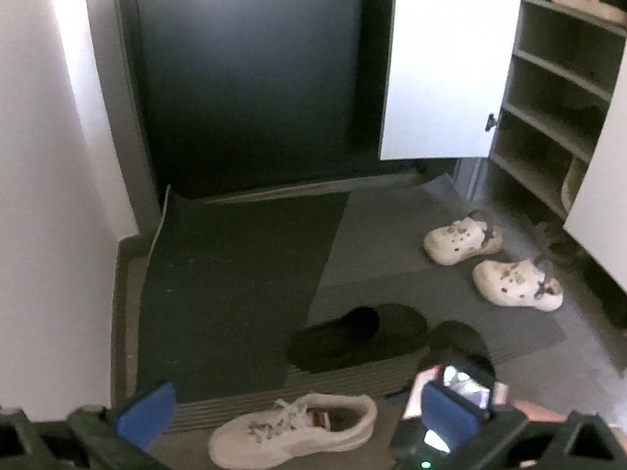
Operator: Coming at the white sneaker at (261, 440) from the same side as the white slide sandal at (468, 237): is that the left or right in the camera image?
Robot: right
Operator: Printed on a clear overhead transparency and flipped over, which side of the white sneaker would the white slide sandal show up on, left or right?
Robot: left
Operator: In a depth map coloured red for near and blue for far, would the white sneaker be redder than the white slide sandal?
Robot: yes
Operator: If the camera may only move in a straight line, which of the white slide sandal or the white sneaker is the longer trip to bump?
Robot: the white slide sandal
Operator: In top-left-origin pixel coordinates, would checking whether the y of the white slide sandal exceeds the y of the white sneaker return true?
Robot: no
